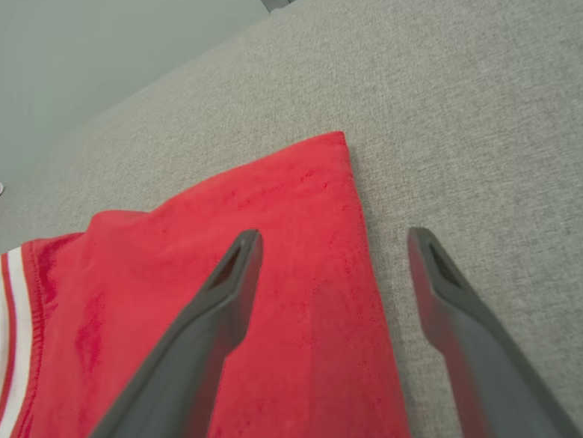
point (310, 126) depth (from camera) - 20.5 centimeters
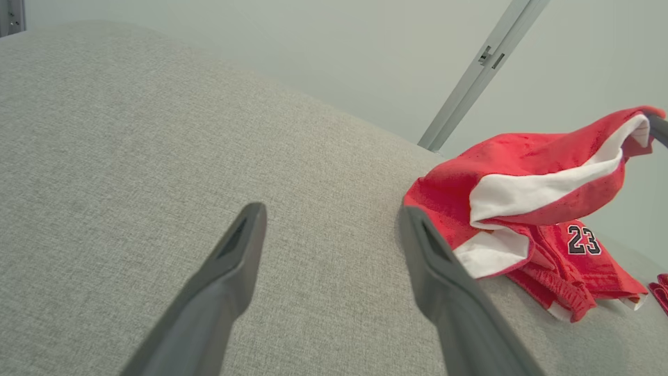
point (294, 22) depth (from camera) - 69.0 centimeters
